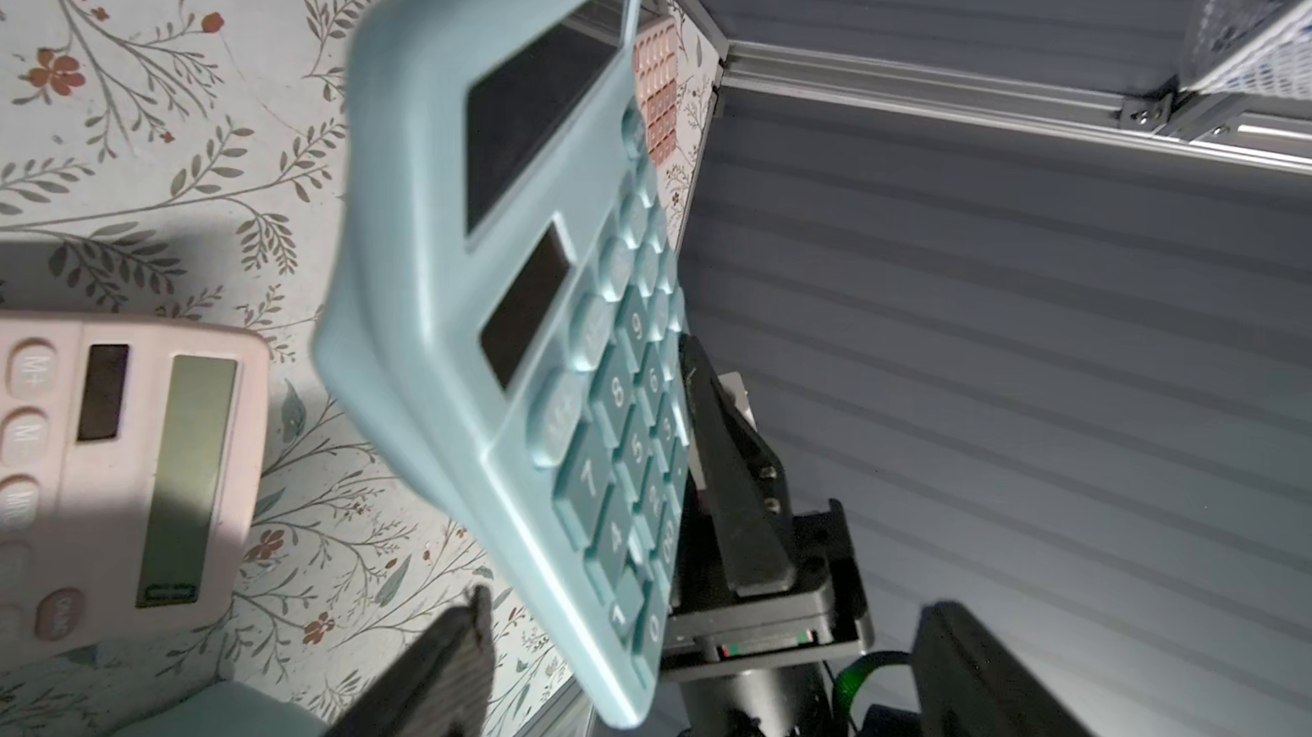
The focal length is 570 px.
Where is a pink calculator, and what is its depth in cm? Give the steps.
Position in the image: (73, 431)
Edge pixels: (76, 315), (76, 646)
Apparent size = 646 - 315 = 331 px
True size: about 11.6 cm
Distance from the camera = focal length * true size / apparent size = 570 * 11.6 / 331 = 20.0 cm
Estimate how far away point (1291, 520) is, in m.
0.515
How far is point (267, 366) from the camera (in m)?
0.225
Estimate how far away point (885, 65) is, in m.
0.614
